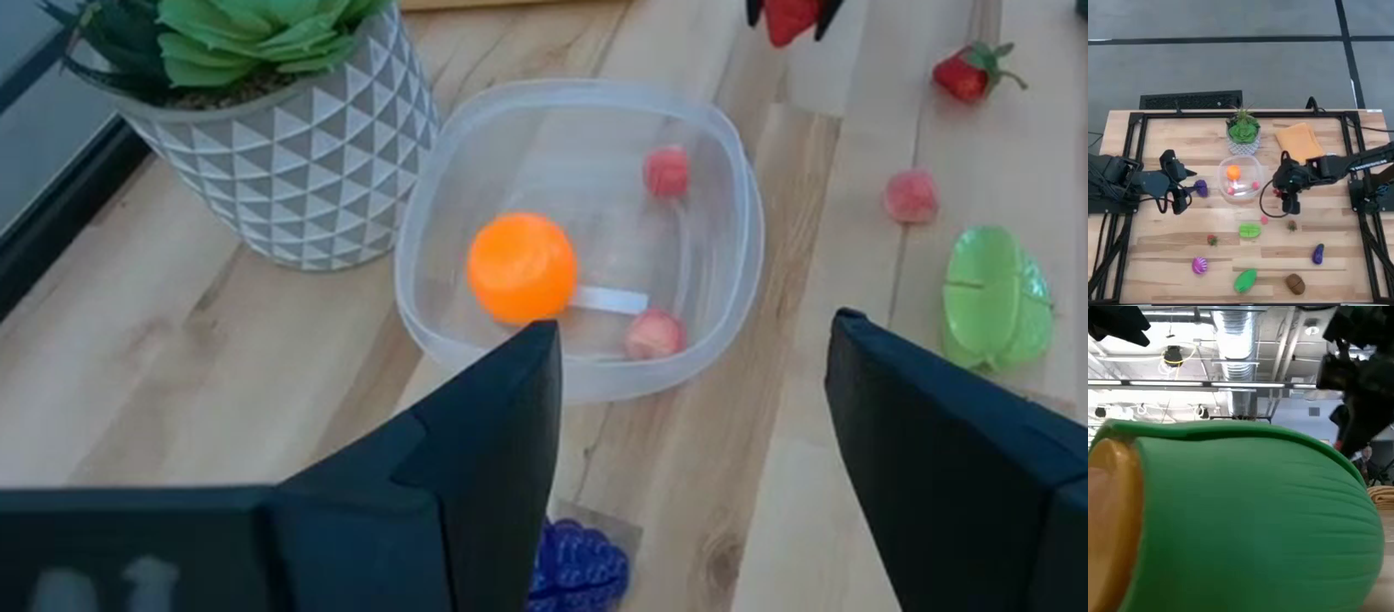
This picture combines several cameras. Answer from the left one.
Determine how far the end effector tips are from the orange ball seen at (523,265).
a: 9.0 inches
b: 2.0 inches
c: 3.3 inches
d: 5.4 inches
a: 9.0 inches
